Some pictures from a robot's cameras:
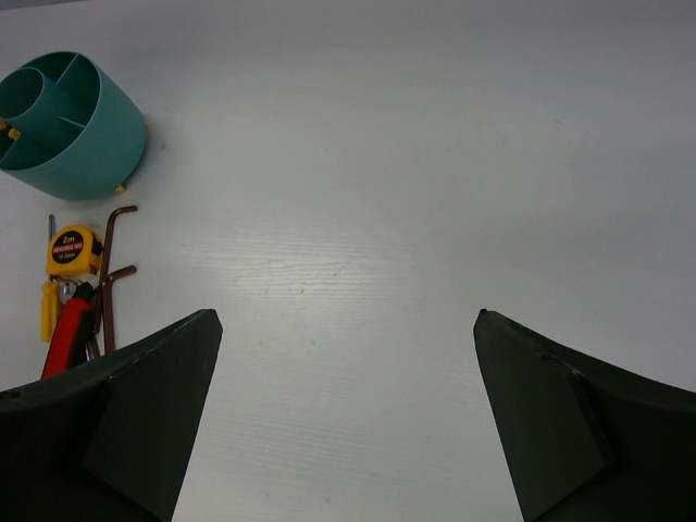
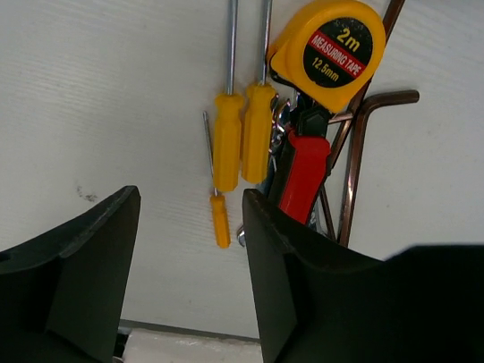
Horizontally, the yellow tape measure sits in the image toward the right.
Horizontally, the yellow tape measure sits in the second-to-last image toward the left.
